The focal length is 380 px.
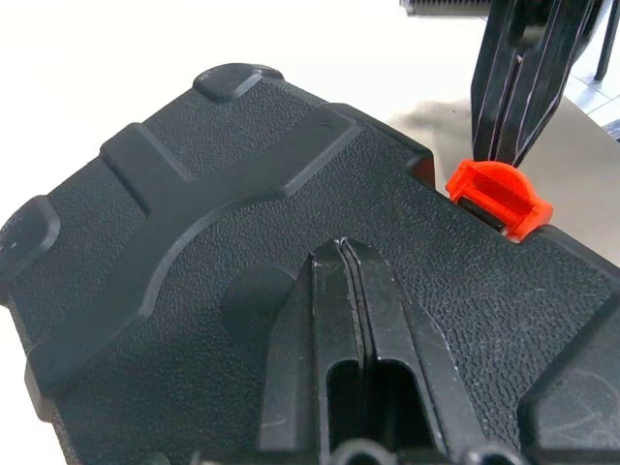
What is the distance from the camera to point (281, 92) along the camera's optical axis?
0.465 ft

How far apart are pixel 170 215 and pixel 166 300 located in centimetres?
2.9

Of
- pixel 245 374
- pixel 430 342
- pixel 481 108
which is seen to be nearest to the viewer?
pixel 430 342

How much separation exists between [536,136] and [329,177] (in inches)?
2.95

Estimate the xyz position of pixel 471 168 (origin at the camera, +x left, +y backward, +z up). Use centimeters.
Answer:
(-4.8, -11.1, 1.9)

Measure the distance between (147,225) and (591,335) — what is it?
0.403 feet

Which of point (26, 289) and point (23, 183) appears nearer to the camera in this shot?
point (26, 289)

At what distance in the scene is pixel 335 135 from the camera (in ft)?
0.410

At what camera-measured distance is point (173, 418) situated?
3.50 inches

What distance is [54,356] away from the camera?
0.348 ft

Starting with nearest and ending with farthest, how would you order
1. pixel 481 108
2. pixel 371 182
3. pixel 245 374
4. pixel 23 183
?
1. pixel 245 374
2. pixel 371 182
3. pixel 481 108
4. pixel 23 183

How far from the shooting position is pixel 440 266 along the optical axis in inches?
3.79

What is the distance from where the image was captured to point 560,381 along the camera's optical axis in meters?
0.075

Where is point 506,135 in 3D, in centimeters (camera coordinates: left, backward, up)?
(-7.1, -13.4, 3.5)

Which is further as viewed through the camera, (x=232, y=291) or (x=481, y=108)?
(x=481, y=108)

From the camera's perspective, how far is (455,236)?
0.100 metres

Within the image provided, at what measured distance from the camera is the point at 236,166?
12.7 centimetres

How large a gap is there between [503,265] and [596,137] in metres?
0.101

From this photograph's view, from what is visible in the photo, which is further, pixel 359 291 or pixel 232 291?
pixel 232 291

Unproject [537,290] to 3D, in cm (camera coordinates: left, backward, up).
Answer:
(-5.5, -9.0, -1.4)

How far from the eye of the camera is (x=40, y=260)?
127 millimetres

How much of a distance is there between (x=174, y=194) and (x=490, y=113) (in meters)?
0.115

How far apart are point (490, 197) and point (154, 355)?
4.04 inches
